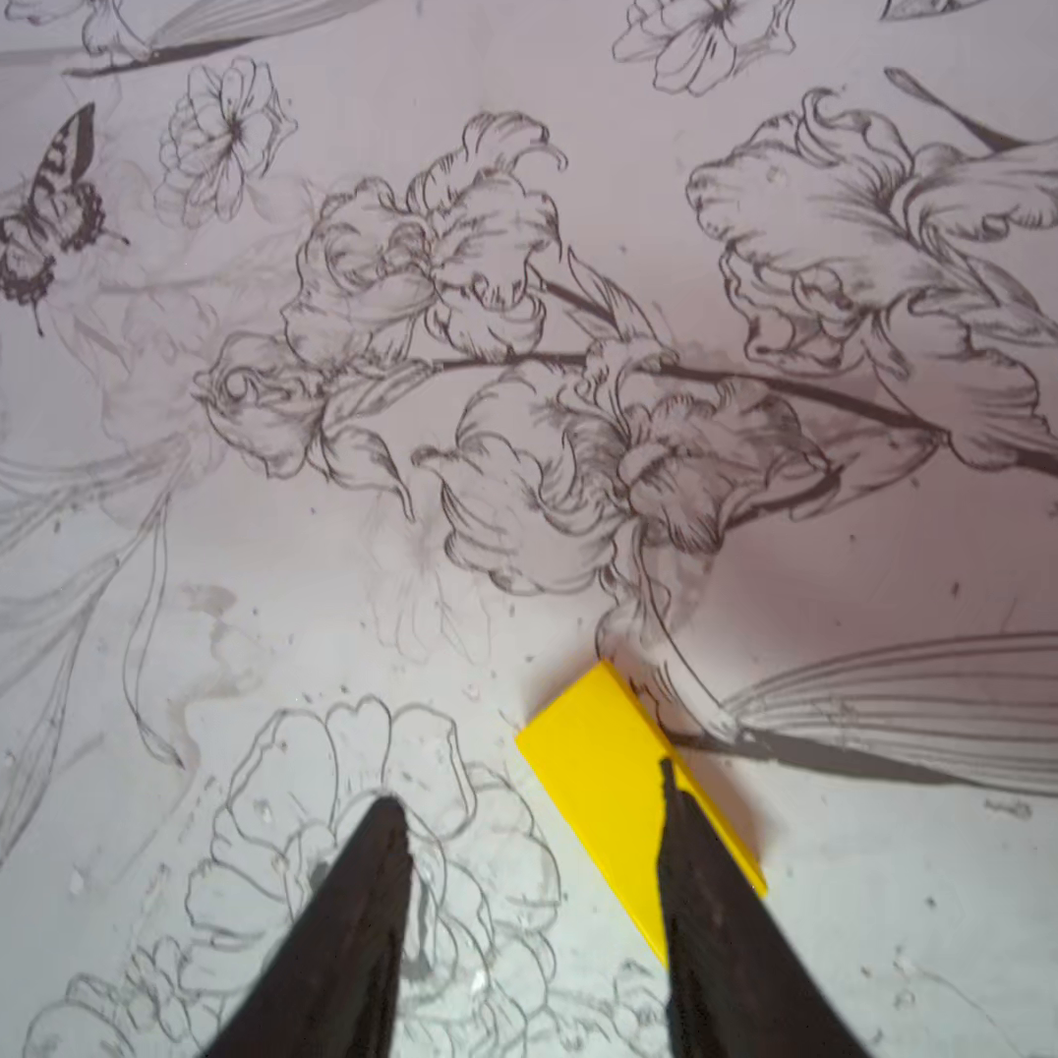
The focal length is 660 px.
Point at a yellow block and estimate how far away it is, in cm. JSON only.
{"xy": [594, 748], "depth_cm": 16.4}
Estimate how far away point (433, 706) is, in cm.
19.0
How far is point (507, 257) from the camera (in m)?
0.212
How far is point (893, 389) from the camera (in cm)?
18.0
